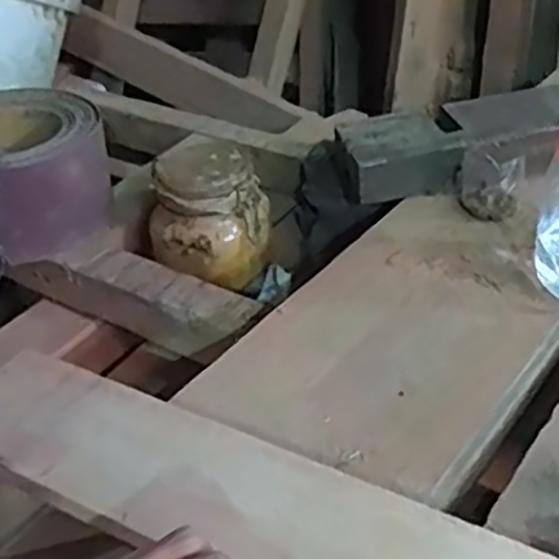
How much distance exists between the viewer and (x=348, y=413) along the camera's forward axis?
0.541 m

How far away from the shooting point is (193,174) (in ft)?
2.433

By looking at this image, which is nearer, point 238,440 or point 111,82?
point 238,440

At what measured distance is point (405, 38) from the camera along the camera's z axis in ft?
3.567

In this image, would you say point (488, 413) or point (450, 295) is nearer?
point (488, 413)

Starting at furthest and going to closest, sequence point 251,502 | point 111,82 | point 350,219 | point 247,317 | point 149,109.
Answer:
point 111,82 → point 149,109 → point 350,219 → point 247,317 → point 251,502

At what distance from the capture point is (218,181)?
2.390ft

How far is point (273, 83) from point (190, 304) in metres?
0.638

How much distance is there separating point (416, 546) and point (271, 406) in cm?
15.2

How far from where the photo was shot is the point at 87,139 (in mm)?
728

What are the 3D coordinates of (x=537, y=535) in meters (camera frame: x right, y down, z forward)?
(0.147, 0.143, 0.457)

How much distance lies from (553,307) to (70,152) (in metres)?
0.440

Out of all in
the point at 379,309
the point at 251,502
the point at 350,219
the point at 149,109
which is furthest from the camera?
the point at 149,109

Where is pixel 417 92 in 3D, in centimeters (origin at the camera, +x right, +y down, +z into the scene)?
(20.7, -28.1, 114.1)

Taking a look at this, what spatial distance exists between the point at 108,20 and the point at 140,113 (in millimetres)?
463

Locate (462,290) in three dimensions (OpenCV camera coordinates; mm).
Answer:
(146, 8, 620)

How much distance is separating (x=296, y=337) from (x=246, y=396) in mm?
64

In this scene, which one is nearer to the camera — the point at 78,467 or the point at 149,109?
the point at 78,467

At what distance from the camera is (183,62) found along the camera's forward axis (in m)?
1.419

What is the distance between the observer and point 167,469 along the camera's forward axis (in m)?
0.487

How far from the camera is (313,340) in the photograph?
593mm

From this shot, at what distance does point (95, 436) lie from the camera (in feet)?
1.677

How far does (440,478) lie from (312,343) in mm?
144
